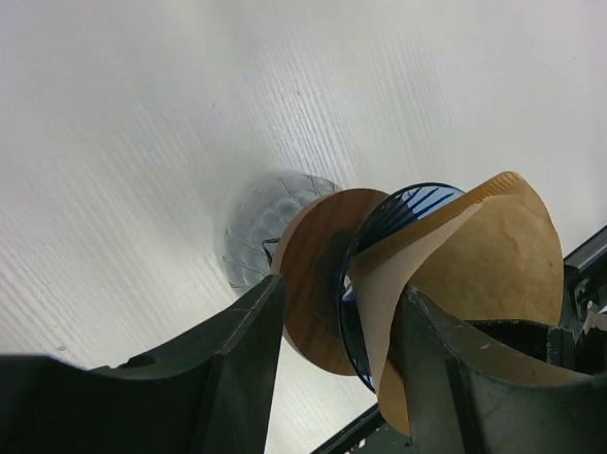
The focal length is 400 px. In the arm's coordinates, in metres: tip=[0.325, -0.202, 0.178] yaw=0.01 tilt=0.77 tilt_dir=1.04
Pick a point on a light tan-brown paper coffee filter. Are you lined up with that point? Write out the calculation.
Light tan-brown paper coffee filter: pixel (484, 256)
Spot straight below the gripper: (292, 256)
Gap right in the picture ~ 0.066 m
Gap up in the picture ~ 0.005 m
Picture right, in the arm's axes = (cos(yaw), sin(yaw)) = (cos(0.01), sin(0.01)) = (1.000, 0.010)
Picture up, in the arm's axes = (-sin(yaw), cos(yaw)) = (-0.010, 1.000)
Move = gap right * picture right + gap up * picture up = 0.066 * (1.000, 0.010) + 0.005 * (-0.010, 1.000) = (0.066, 0.006) m
Goal = tip + move = (0.325, -0.202) + (0.066, 0.006) = (0.391, -0.196) m
Length of the move = sqrt(0.066**2 + 0.006**2) = 0.066 m
Lined up (within 0.02 m)? 0.066 >= 0.02, so no
